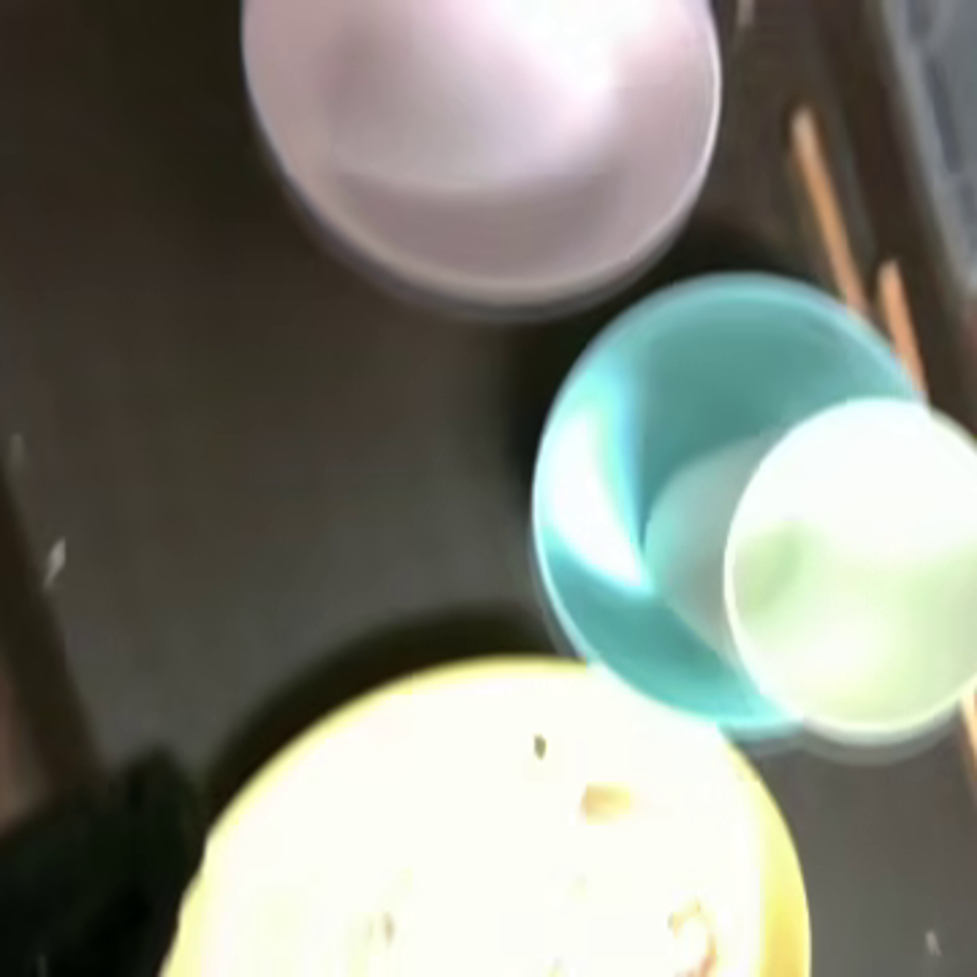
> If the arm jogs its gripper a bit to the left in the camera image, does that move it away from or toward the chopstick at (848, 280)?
away from
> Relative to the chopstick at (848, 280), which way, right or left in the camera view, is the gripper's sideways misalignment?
left
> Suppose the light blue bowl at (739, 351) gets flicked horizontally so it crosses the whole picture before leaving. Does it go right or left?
left
